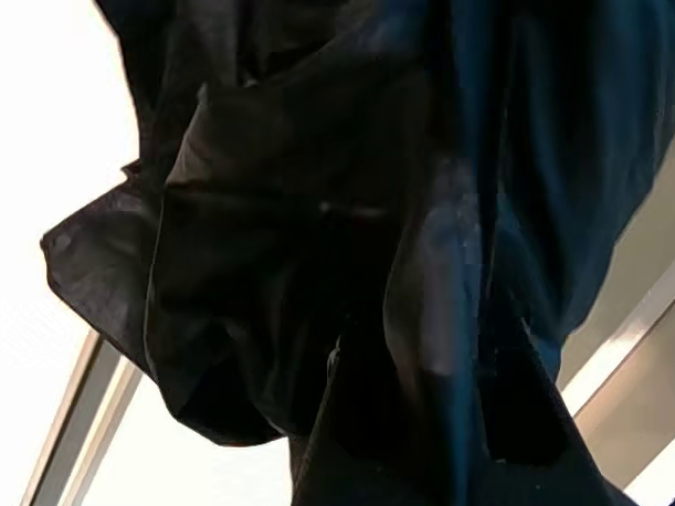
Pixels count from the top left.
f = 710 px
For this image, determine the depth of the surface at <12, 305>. about 24.3 centimeters
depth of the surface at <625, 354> about 28.6 centimeters
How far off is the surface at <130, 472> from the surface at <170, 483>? about 2.3 centimeters
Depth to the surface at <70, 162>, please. about 22.0 centimeters
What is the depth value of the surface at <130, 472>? about 40.6 centimeters
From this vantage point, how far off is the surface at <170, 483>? about 40.7 centimeters
